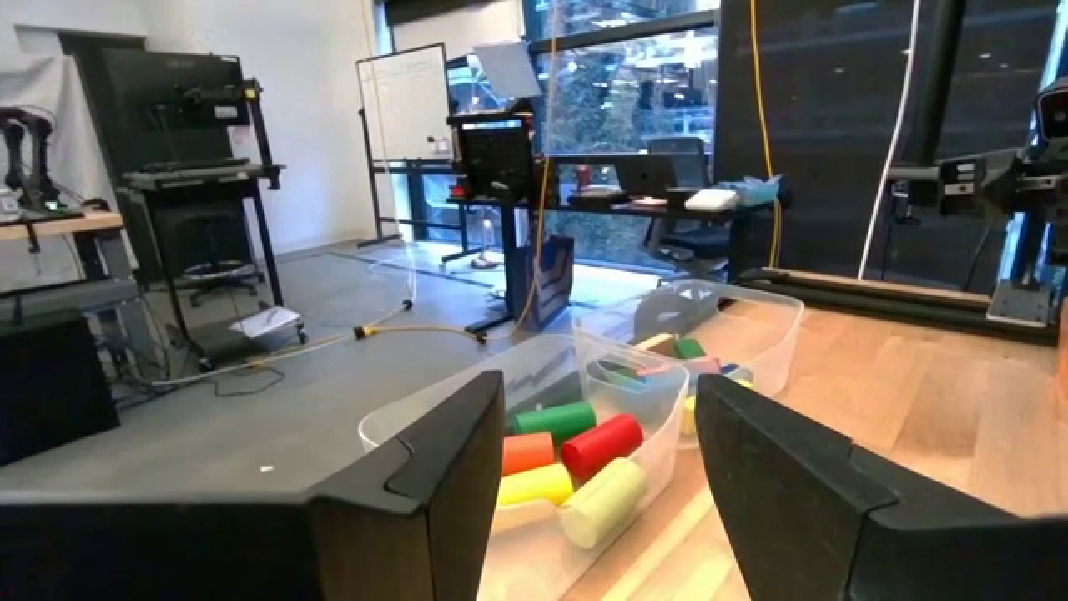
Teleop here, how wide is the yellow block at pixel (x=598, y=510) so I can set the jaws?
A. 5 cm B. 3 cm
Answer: B
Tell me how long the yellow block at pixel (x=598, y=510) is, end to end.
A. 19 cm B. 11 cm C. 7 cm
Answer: C
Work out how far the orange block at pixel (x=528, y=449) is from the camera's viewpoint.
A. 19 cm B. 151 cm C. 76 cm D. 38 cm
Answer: D
